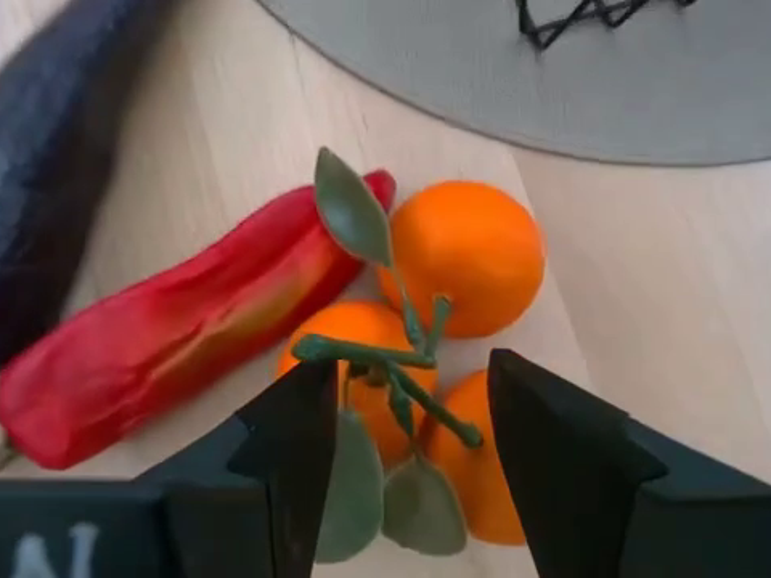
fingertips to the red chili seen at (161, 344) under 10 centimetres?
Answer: Yes
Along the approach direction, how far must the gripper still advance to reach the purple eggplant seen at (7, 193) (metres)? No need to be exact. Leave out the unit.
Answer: 0.04
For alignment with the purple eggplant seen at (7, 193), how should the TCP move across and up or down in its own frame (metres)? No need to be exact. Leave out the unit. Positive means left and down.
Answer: 0.10, -0.03
